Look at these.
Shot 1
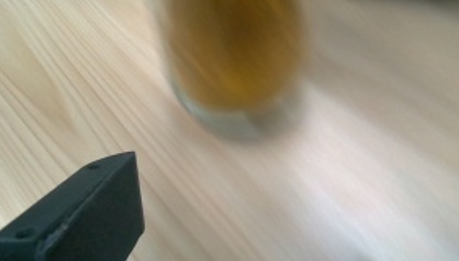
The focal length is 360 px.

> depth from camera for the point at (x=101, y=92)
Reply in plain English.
That's 5.7 inches.
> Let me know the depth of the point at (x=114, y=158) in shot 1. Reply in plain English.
Looks like 3.3 inches.
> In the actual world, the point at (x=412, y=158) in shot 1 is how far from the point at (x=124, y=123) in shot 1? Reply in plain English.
About 4.3 inches apart.
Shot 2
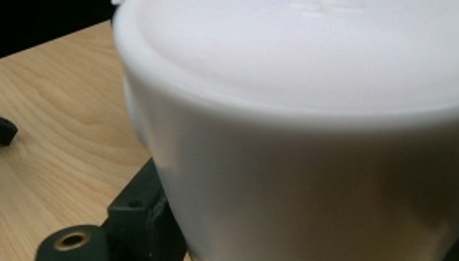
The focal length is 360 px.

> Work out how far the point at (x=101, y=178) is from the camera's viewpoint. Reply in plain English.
About 10.1 inches from the camera.
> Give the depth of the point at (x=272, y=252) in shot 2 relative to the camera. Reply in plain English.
Estimated at 2.2 inches.
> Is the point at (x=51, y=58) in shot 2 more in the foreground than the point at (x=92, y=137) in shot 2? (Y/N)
N
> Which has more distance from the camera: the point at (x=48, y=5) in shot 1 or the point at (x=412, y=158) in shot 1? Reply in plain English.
The point at (x=48, y=5) in shot 1, by depth.
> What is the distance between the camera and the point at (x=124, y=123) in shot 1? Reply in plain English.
5.4 inches, roughly.
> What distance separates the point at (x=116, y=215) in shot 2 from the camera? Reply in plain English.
Approximately 2.8 inches.
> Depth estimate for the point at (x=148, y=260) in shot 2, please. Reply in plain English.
Close to 2.8 inches.
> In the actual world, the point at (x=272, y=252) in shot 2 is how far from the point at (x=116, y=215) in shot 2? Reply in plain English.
~1.3 inches
